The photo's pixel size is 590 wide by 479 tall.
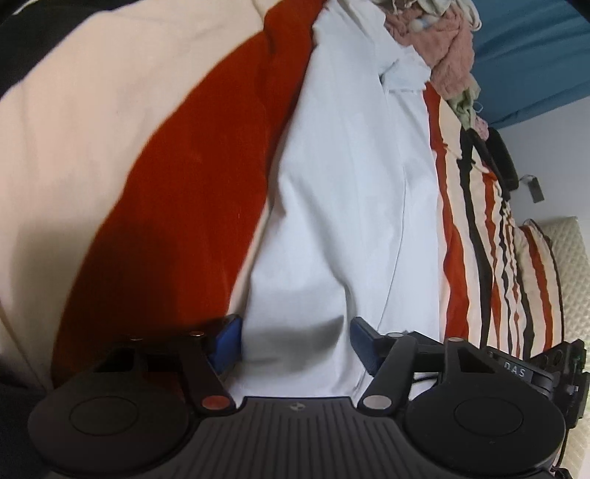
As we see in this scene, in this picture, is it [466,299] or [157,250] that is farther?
[466,299]

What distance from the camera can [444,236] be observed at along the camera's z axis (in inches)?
15.56

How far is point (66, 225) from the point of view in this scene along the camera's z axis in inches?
3.90

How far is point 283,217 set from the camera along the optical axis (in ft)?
0.58

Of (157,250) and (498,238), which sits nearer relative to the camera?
(157,250)

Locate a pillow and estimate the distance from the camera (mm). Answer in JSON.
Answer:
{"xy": [540, 279], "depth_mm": 1040}

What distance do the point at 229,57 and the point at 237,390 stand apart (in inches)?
9.70

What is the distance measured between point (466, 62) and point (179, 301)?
150.2 cm

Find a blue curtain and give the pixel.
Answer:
[535, 55]

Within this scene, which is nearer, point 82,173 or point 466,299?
point 82,173

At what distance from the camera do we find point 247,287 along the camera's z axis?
163 millimetres

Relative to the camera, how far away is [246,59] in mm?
193

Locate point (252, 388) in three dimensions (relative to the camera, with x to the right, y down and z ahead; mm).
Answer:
(-27, 71, 143)

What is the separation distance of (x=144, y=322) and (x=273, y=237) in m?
0.09

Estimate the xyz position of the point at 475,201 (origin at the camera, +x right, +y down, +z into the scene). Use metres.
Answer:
(0.493, -0.168, 0.662)

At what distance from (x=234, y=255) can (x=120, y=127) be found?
0.11 meters

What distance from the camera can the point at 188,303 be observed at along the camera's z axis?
14.2 centimetres

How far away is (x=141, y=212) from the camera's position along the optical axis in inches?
5.09

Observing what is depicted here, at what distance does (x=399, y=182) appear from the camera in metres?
0.28
